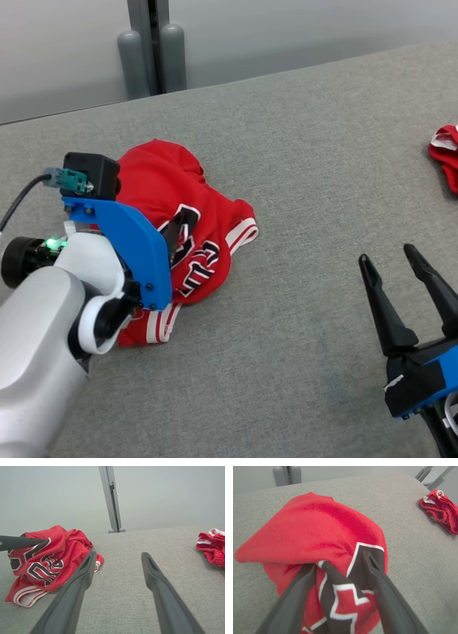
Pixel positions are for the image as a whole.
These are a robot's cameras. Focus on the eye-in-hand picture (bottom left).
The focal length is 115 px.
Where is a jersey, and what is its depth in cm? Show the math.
Position in the image: (48, 559)
Endpoints: (7, 601), (67, 530)
Size in the image = √((67 − 7)² + (601 − 530)²) = 93 px
Physical size ≈ 17.5 cm
Depth = focal length × physical size ÷ size in the image = 115 × 17.5 ÷ 93 = 21.6 cm
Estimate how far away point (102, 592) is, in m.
0.210
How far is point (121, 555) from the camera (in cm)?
28.9
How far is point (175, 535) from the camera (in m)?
0.344
